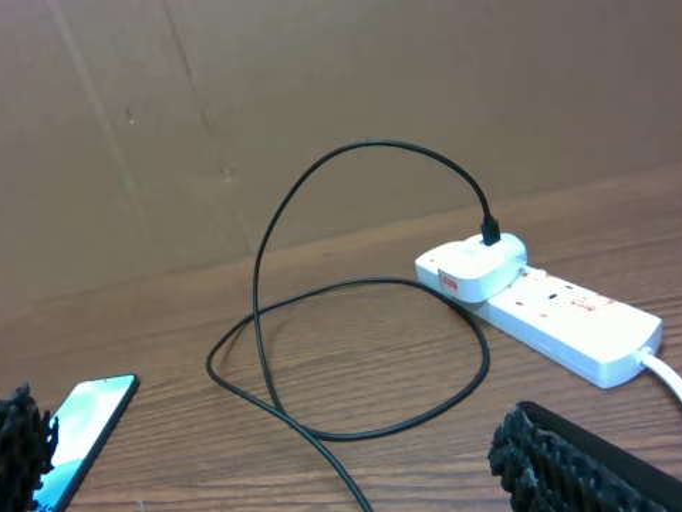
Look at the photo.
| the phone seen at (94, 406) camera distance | 43.2cm |
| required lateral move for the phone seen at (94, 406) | left |
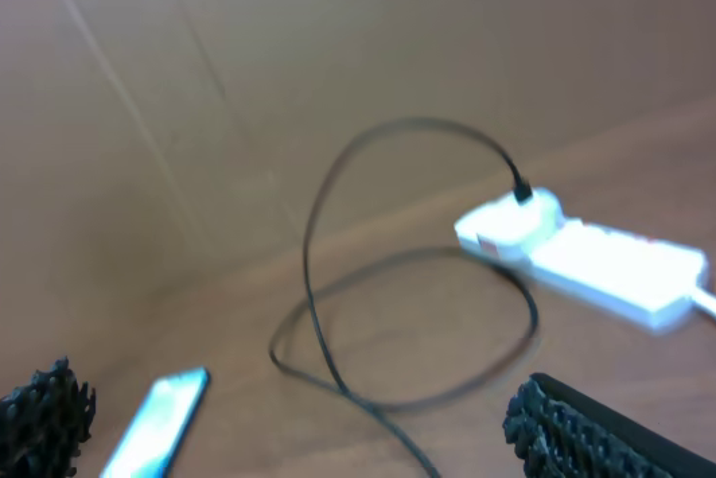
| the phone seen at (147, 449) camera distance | 39.9cm |
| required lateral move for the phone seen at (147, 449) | left |
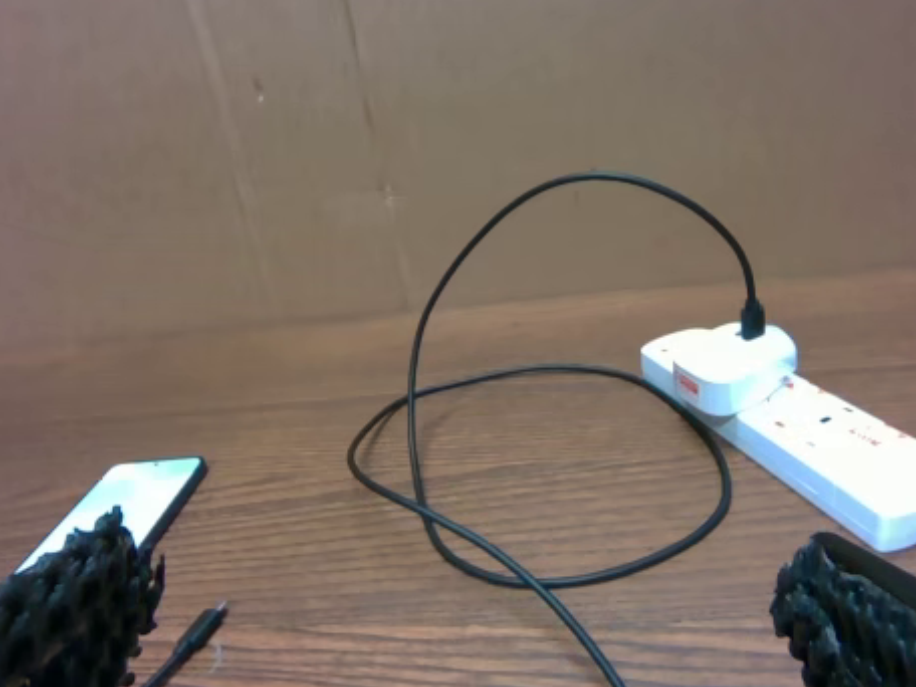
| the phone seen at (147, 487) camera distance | 43.5cm |
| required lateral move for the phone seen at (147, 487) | left |
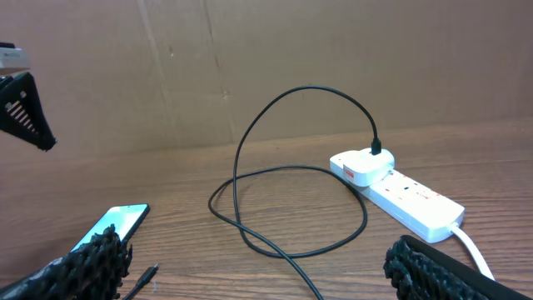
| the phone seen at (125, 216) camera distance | 43.4cm |
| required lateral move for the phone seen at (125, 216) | left |
